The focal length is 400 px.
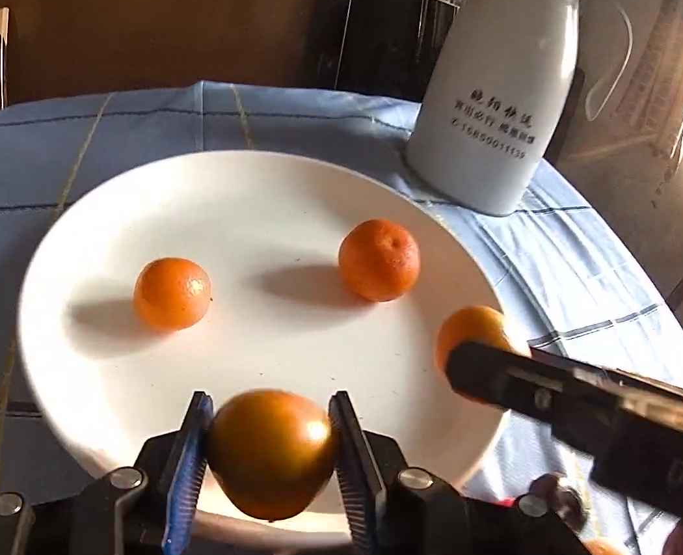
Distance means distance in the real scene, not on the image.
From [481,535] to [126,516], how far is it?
0.239 ft

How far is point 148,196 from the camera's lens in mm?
231

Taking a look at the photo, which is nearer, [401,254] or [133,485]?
[133,485]

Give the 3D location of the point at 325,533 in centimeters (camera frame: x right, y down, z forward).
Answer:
(-0.2, 8.3, 11.1)

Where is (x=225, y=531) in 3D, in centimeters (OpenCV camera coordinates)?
(-3.3, 7.9, 10.3)

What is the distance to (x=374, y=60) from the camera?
981 mm

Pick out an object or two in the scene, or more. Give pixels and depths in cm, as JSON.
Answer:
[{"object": "shaded orange", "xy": [272, 453], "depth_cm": 8.9}, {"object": "white plate", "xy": [262, 202], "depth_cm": 27.6}, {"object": "tall white jug", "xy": [490, 110], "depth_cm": 32.7}]

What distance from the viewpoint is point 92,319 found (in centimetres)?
17.1

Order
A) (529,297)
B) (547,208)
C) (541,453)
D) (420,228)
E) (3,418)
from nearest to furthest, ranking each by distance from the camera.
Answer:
(3,418) < (541,453) < (420,228) < (529,297) < (547,208)

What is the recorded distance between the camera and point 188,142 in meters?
0.342

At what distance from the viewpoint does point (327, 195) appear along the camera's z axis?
0.954 ft

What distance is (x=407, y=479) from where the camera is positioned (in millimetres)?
76

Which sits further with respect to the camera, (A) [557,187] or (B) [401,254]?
(A) [557,187]

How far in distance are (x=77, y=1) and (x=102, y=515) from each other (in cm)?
108.8

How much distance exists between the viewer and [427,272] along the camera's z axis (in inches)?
10.37

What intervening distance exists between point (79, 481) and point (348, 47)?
1080 mm

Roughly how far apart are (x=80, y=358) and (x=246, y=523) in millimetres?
107

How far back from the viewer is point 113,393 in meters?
0.148
